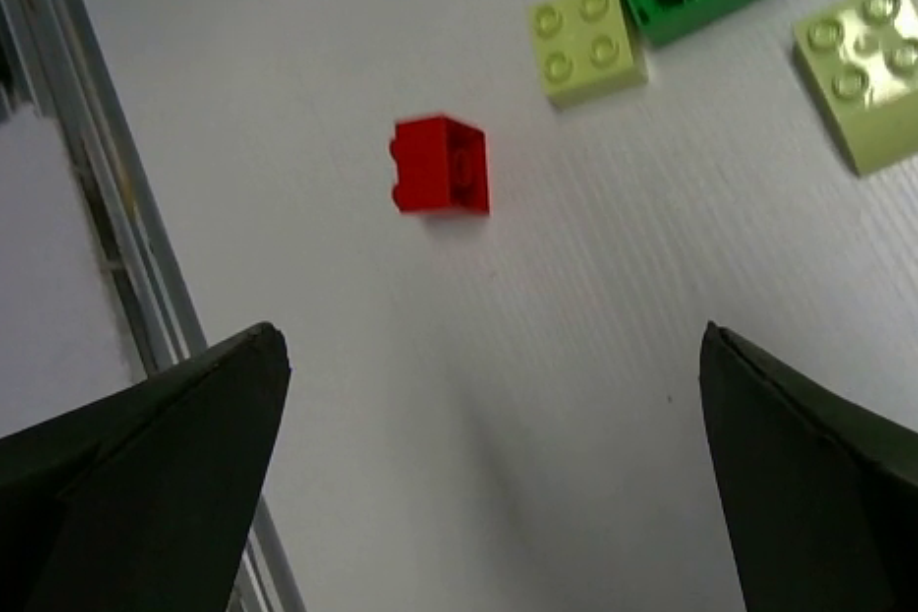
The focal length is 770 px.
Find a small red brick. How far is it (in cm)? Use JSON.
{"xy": [439, 164], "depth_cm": 25.4}
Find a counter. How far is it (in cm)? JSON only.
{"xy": [545, 424], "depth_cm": 27.0}
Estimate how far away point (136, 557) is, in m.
0.093
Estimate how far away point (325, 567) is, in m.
0.305
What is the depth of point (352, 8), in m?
0.307
